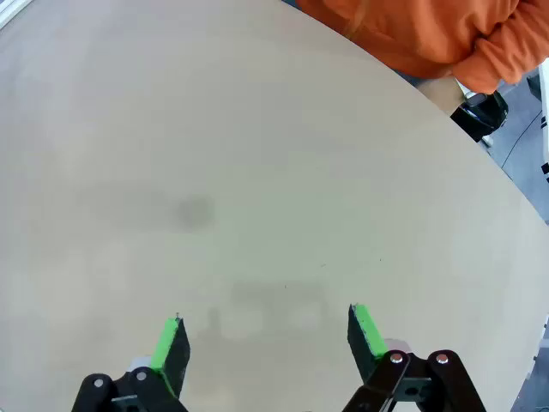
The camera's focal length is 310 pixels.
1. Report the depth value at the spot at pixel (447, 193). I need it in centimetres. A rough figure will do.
26 cm
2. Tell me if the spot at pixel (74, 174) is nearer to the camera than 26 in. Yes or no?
yes
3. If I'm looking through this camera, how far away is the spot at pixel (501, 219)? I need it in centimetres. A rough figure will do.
25 cm
